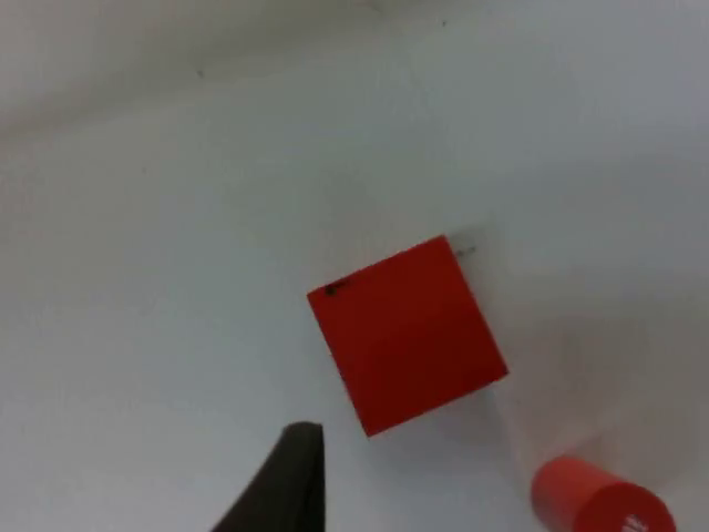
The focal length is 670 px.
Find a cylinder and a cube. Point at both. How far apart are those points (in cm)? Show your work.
Cylinder: at (598, 500), depth ≈ 19.6 cm
Cube: at (407, 336), depth ≈ 21.2 cm
Gap in the image plane ≈ 7.0 cm
Depth gap = 21.2 - 19.6 = 1.6 cm
Distance = sqrt(gap in the image plane^2 + depth gap^2) = sqrt(7.0^2 + 1.6^2) = 7.2 cm
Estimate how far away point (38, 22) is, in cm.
28.2
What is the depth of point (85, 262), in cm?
26.7
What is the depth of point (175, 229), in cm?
26.9
